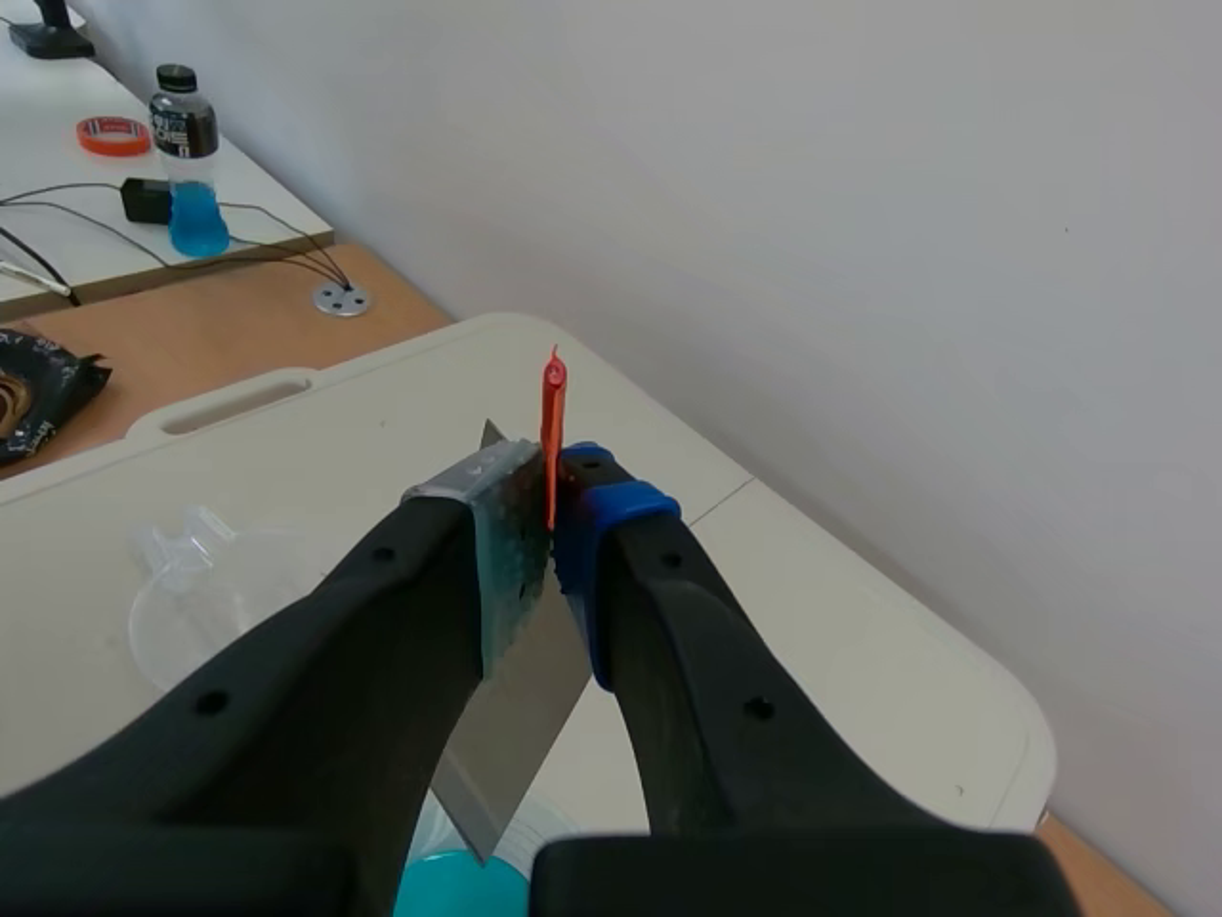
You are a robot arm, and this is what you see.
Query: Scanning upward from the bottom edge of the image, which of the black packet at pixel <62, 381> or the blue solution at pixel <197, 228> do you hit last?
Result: The blue solution.
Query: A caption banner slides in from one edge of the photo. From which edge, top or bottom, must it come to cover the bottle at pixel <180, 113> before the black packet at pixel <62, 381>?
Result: Top.
